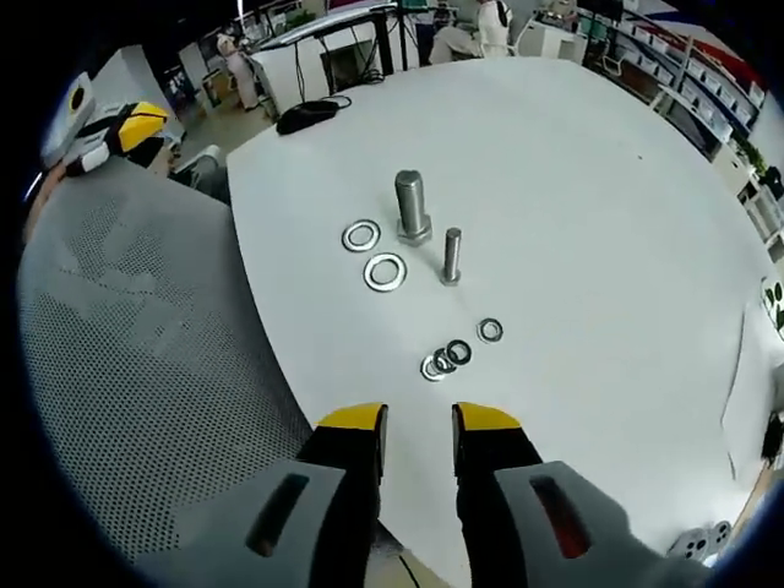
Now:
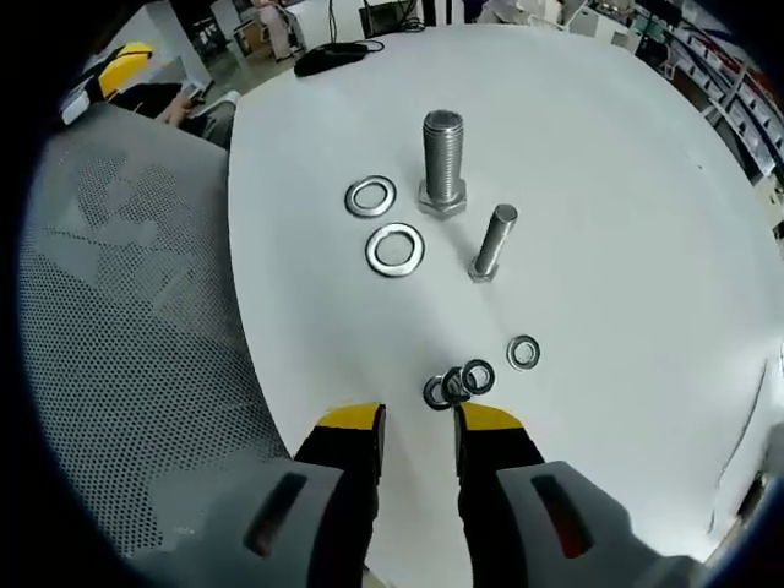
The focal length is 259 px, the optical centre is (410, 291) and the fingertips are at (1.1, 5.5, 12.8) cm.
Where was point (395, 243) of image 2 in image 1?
[384, 267]
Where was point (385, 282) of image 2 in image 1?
[380, 296]
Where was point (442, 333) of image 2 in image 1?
[428, 328]
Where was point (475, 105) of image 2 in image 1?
[433, 149]
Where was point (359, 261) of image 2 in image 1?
[359, 284]
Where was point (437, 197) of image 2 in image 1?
[411, 230]
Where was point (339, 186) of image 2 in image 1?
[334, 230]
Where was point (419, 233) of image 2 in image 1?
[401, 258]
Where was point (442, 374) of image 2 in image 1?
[432, 354]
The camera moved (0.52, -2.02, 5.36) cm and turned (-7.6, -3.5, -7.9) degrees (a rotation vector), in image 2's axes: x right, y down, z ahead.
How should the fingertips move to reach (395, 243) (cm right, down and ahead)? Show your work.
Match in image 1: (384, 267)
Lens distortion: small
Without the rotation = (384, 267) rotated by (7.6, 3.5, 7.9) degrees = (405, 230)
Parallax in y = 230 - 243 = -13 px
Pixels from centre = 230 - 291 = -61 px
Depth = (focal length · move down - pixels from centre · move ahead) / parallax = (259 · (-2.02) - (-61) · 5.36) / (-13) = (-523.18 - (-326.96)) / (-13) = -196.22 / (-13) = 15.1 cm
Right of the camera = (x - centre x) · depth / focal length = (395 - 410) · 15.1 / 259 = -0.9 cm
Down from the camera = (y - centre y) · depth / focal length = (243 - 291) · 15.1 / 259 = -2.8 cm
Offset = (right, down, depth) - fingertips = (-0.9, -2.8, 15.1) - (1.1, 5.5, 12.8) = (-2.0, -8.3, 2.3) cm
Between the fingers? no
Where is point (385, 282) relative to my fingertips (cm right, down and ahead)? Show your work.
Match in image 1: (380, 296)
Lens distortion: small
Without the rotation = (380, 296) rotated by (7.6, 3.5, 7.9) degrees = (398, 259)
Parallax in y = 259 - 282 = -23 px
Pixels from centre = 259 - 291 = -32 px
Depth = (focal length · move down - pixels from centre · move ahead) / parallax = (259 · (-2.02) - (-32) · 5.36) / (-23) = (-523.18 - (-171.52)) / (-23) = -351.66 / (-23) = 15.3 cm
Right of the camera = (x - centre x) · depth / focal length = (385 - 410) · 15.3 / 259 = -1.5 cm
Down from the camera = (y - centre y) · depth / focal length = (282 - 291) · 15.3 / 259 = -0.5 cm
Offset = (right, down, depth) - fingertips = (-1.5, -0.5, 15.3) - (1.1, 5.5, 12.8) = (-2.6, -6.0, 2.5) cm
Between the fingers? no
